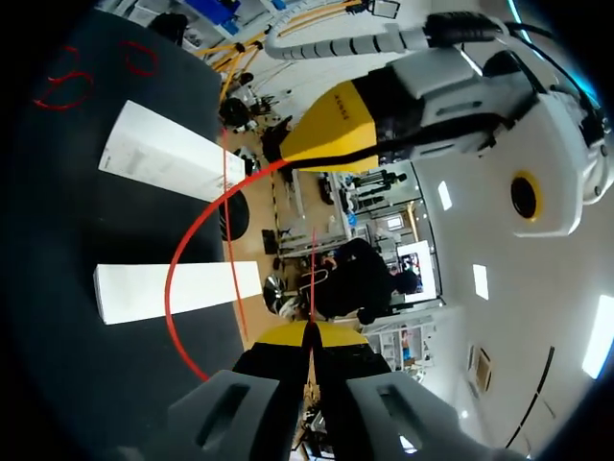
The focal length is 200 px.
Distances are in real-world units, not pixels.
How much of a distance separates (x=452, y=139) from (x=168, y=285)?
0.212 meters

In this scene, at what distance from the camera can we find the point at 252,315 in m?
1.474

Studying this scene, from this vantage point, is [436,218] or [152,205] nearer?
[152,205]

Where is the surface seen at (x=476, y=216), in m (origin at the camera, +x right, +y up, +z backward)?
(2.604, 0.293, -2.421)

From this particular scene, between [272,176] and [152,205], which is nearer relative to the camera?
[152,205]

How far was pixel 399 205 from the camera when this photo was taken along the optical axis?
5315mm

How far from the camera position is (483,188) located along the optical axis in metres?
2.006

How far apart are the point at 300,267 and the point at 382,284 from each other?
4.026 feet

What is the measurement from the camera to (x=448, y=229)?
3870mm

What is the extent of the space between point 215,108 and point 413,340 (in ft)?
15.904

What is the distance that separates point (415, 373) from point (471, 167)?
9.483 feet

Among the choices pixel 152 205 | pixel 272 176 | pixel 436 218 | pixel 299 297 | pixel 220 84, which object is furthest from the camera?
pixel 436 218

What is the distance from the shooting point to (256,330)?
1.454 meters

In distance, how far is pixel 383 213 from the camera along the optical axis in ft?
18.148

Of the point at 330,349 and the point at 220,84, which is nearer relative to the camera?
the point at 330,349

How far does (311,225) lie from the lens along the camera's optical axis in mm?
3046

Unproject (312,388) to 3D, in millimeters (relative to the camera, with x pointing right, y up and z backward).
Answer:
(1, -1818, -1897)

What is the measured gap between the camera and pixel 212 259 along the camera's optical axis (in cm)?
39.4

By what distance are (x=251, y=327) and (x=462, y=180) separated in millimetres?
3621

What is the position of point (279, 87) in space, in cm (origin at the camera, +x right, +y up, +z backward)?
(-43.7, 197.6, -217.3)

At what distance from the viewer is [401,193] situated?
525.9 cm

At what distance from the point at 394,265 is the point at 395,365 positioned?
3.218 meters

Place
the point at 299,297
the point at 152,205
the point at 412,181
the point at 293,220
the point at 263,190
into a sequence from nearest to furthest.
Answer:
the point at 152,205 < the point at 299,297 < the point at 263,190 < the point at 293,220 < the point at 412,181
